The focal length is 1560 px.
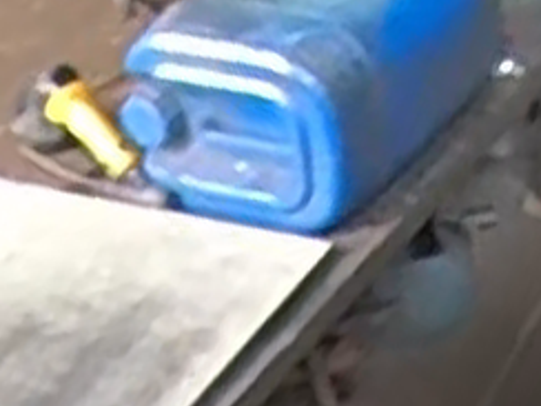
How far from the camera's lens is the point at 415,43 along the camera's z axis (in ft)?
5.979

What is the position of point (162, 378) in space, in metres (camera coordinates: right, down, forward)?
(-0.105, 0.172, 1.542)

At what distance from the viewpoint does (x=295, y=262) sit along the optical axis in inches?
65.90

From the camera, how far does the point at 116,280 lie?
5.632ft

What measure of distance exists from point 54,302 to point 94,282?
48mm

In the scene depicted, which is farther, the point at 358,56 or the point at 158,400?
the point at 358,56

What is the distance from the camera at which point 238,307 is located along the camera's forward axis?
5.293 ft

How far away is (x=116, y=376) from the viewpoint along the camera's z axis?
157.0 cm

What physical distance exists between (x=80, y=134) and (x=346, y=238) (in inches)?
15.46

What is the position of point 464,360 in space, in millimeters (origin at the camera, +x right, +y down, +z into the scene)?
(278, 227, 2226)

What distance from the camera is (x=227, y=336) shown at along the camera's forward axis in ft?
5.192

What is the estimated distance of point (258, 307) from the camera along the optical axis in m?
1.613

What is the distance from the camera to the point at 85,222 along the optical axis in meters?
1.809

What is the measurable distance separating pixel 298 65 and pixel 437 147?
0.328 m

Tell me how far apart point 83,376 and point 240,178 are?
1.040ft

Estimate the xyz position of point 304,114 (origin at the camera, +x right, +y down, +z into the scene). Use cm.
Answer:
(3.7, -9.6, 169.0)

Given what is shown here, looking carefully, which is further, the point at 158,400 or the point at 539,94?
the point at 539,94

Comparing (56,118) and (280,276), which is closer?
(280,276)

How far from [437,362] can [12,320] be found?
2.427 feet

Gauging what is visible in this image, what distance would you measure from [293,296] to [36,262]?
0.306 metres

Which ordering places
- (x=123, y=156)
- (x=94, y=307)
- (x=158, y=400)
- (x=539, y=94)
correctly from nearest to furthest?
1. (x=158, y=400)
2. (x=94, y=307)
3. (x=123, y=156)
4. (x=539, y=94)

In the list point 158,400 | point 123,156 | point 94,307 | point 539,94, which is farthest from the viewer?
point 539,94

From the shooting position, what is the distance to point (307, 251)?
5.544ft
